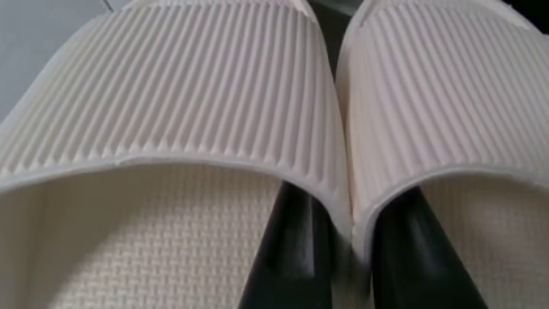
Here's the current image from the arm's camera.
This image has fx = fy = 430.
Operator: Of pixel [349, 5] and pixel [284, 9], which is a longer way from the camera?
[a] pixel [349, 5] [b] pixel [284, 9]
Robot: a
Operator: What is the depth value of pixel [3, 223]?
[a] 2.7 cm [b] 12.5 cm [c] 5.8 cm [d] 1.2 cm
Robot: b
Operator: How far is pixel [41, 246] from where the picture was taken?
[a] 29.7 cm [b] 13.7 cm
Robot: b
Operator: Let me know the depth of pixel [272, 18].
[a] 14.6 cm [b] 52.1 cm [c] 27.6 cm
Robot: a
Operator: So how far away from us is pixel [301, 24] in this picture?
[a] 10.6 cm [b] 14.9 cm [c] 29.3 cm [d] 20.9 cm
Robot: b
